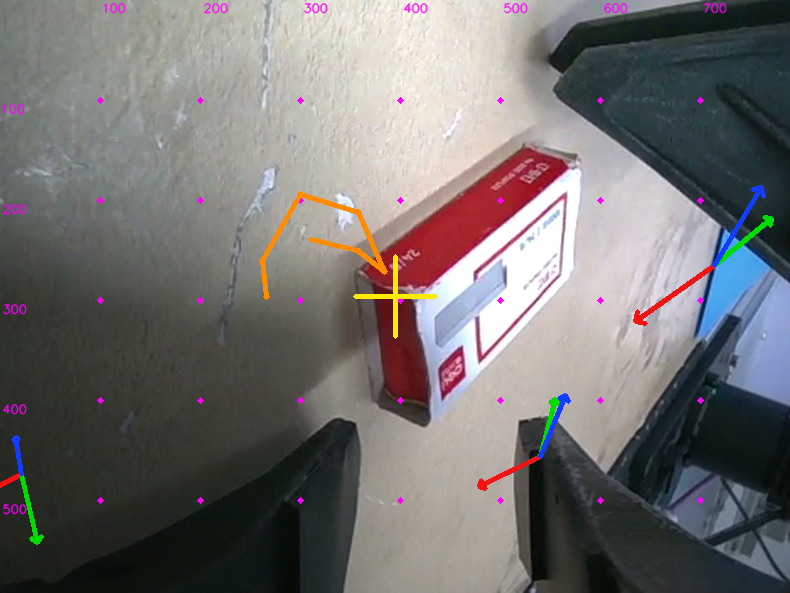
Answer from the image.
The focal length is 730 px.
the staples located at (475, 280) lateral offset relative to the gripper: Right 0.6 cm.
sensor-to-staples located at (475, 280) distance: 15.9 cm.
